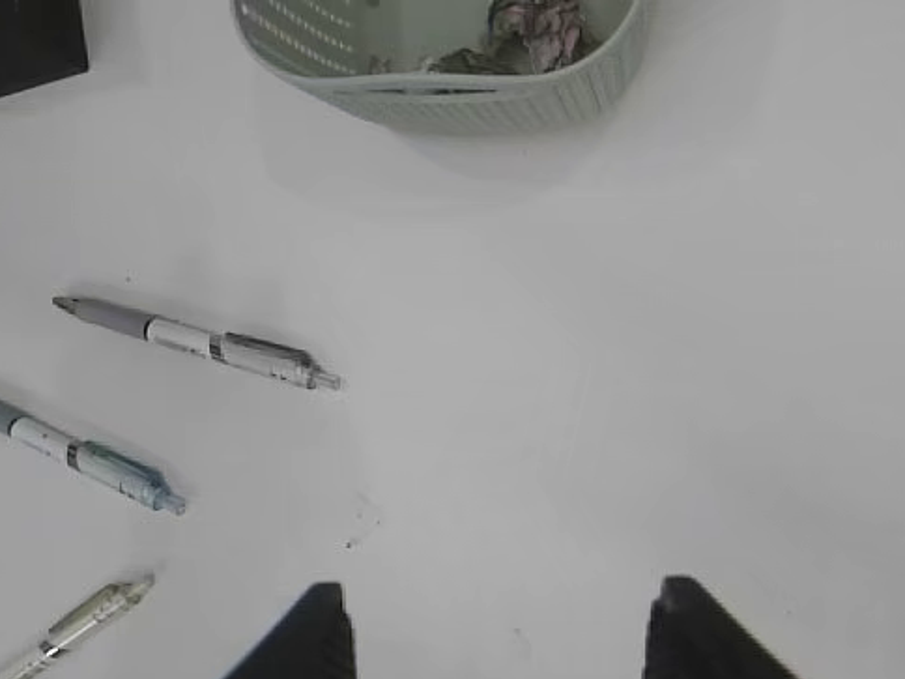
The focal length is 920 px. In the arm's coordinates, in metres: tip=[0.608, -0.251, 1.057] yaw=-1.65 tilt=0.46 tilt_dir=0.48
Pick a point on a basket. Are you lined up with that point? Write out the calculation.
Basket: at (460, 94)
Going straight down, the gripper lands at: (647, 449)
Gap right in the image: about -0.058 m
Gap up in the image: about 0.128 m
Image right, in the arm's axes = (cos(yaw), sin(yaw)) = (cos(-1.65), sin(-1.65)) = (-0.079, -0.997)
Image up, in the arm's axes = (-sin(yaw), cos(yaw)) = (0.997, -0.079)
Move = gap right * image right + gap up * image up = -0.058 * (-0.079, -0.997) + 0.128 * (0.997, -0.079) = (0.132, 0.048) m
New position = tip + move = (0.608, -0.251) + (0.132, 0.048) = (0.740, -0.203) m
Length of the move = sqrt(0.132^2 + 0.048^2) = 0.140 m
Lined up (within 0.02 m)? 0.140 >= 0.02, so no
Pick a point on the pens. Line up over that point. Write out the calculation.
Pens: at (34, 661)
Going straight down, the gripper lands at: (647, 449)
Gap right in the image: about -0.290 m
Gap up in the image: about -0.104 m
Image right, in the arm's axes = (cos(yaw), sin(yaw)) = (cos(-1.65), sin(-1.65)) = (-0.079, -0.997)
Image up, in the arm's axes = (-sin(yaw), cos(yaw)) = (0.997, -0.079)
Move = gap right * image right + gap up * image up = -0.290 * (-0.079, -0.997) + (-0.104) * (0.997, -0.079) = (-0.081, 0.297) m
New position = tip + move = (0.608, -0.251) + (-0.081, 0.297) = (0.527, 0.046) m
Length of the move = sqrt((-0.081)^2 + 0.297^2) = 0.308 m
Lined up already (within 0.02 m)? 0.308 >= 0.02, so no
